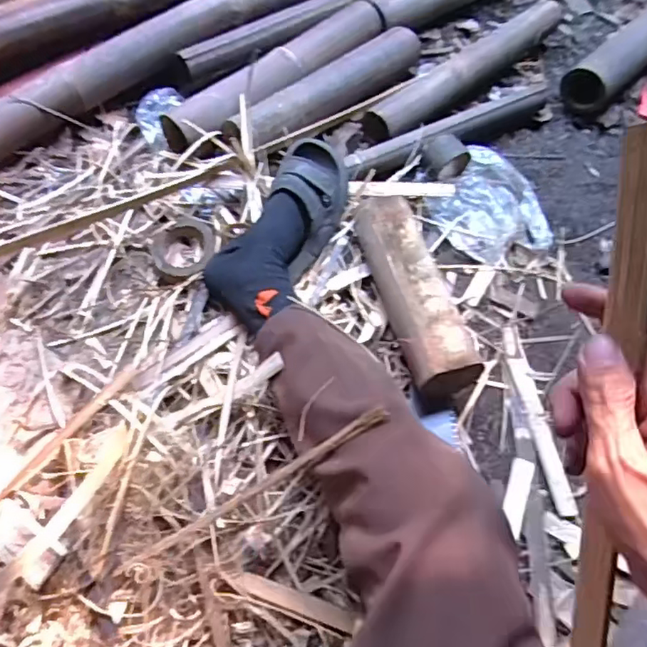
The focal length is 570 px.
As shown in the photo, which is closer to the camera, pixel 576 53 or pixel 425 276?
pixel 425 276

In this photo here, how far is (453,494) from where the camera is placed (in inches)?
17.30

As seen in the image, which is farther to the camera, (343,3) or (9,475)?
(343,3)

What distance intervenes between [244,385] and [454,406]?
0.27 m

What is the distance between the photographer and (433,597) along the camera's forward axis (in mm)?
415

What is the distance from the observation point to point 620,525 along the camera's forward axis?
24.3 centimetres

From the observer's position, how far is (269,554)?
0.62 m

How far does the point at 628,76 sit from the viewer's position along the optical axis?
0.99 meters

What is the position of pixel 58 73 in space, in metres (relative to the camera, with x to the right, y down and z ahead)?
(-0.406, -0.382, 0.865)

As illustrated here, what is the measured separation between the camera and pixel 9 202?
828 millimetres

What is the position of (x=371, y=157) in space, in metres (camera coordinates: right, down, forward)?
(0.073, -0.252, 0.862)

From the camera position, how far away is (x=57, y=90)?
2.811 feet

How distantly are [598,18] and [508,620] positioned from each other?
1.21 m

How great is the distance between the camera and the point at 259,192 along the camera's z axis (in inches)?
32.60

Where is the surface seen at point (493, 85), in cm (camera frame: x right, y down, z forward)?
(30.9, -43.2, 103.0)

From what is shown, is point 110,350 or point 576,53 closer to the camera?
point 110,350

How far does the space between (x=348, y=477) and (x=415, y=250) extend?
0.36 metres

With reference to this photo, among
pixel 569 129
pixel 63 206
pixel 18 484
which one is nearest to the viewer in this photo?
pixel 18 484

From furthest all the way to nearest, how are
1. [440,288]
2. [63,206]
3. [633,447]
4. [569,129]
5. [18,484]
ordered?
[569,129] > [63,206] > [440,288] > [18,484] > [633,447]

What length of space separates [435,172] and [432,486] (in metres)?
0.57

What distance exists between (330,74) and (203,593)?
774mm

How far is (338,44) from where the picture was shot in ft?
3.17

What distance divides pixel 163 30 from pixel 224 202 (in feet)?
1.07
